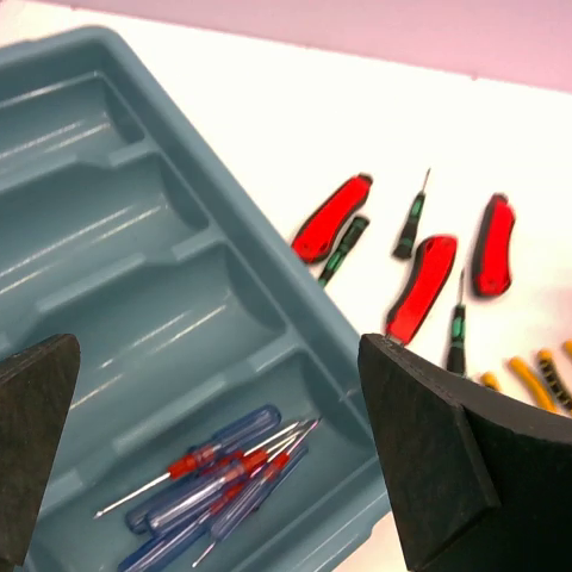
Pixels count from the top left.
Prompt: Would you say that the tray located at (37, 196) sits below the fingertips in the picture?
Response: No.

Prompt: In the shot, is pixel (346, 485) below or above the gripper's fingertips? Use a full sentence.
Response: Pixel (346, 485) appears below the gripper's fingertips in the shot.

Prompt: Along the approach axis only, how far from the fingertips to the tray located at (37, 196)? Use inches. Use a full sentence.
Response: For the fingertips to be even with the tray located at (37, 196), the arm must advance 9.5 inches.

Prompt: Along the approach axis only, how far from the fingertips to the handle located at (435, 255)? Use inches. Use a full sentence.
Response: For the fingertips to be even with the handle located at (435, 255), the arm must advance 10.1 inches.

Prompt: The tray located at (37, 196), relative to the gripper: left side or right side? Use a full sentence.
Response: The tray located at (37, 196) is positioned to the gripper's left.

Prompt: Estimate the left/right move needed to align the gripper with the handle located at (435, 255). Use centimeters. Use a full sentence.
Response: The left/right displacement of the handle located at (435, 255) relative to the tool tip is 21.5 centimeters to the right.

